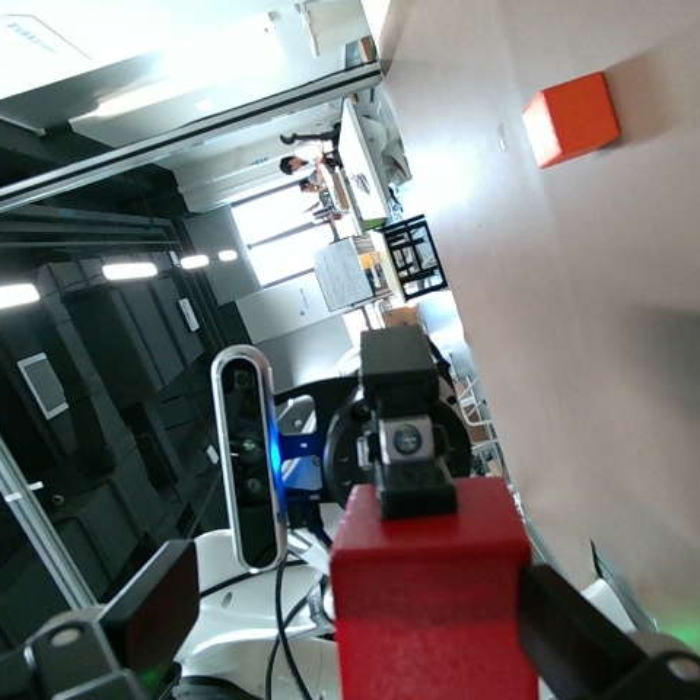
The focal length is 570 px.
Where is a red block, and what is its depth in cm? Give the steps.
Position in the image: (425, 586)
Opposite edges: (335, 596), (517, 588)
Apparent span = √((517 - 335)² + (596 - 588)²) = 182 px
True span ≈ 5.0 cm
Distance = focal length · true span / apparent span = 570 · 5.0 / 182 = 15.7 cm
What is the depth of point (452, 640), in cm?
15.5
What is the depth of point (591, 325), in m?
0.581
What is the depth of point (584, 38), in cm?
40.7
